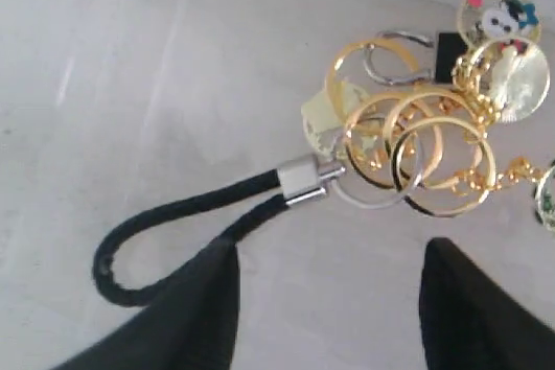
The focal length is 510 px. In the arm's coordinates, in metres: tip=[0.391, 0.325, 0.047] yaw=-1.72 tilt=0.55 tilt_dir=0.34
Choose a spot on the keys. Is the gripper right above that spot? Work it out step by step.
Keys: pixel (403, 135)
Going straight down, the gripper lands at: (373, 251)
Gap right in the image ≈ 0.013 m
Gap up in the image ≈ 0.036 m
Image right, in the arm's axes = (cos(yaw), sin(yaw)) = (cos(-1.72), sin(-1.72)) = (-0.149, -0.989)
Image up, in the arm's axes = (-sin(yaw), cos(yaw)) = (0.989, -0.149)
Move = gap right × image right + gap up × image up = 0.013 × (-0.149, -0.989) + 0.036 × (0.989, -0.149) = (0.034, -0.018) m
New position = tip + move = (0.391, 0.325) + (0.034, -0.018) = (0.425, 0.307) m
Length of the move = √(0.034² + (-0.018)²) = 0.038 m
Lined up (within 0.02 m)? 0.038 ≥ 0.02, so no
